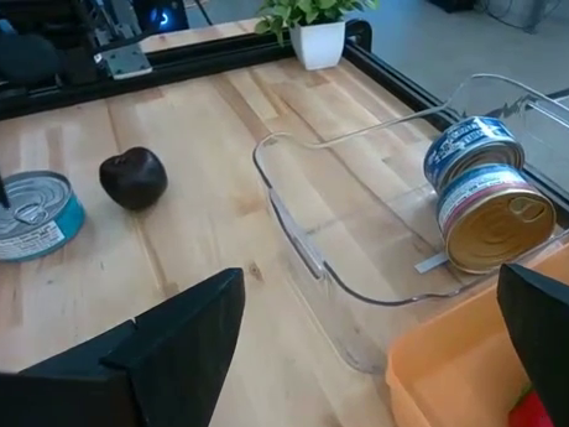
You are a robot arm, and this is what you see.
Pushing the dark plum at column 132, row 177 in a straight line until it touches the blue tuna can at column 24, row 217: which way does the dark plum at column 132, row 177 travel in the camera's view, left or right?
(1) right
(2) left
2
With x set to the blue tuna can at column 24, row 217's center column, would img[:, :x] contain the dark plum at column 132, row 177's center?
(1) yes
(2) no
2
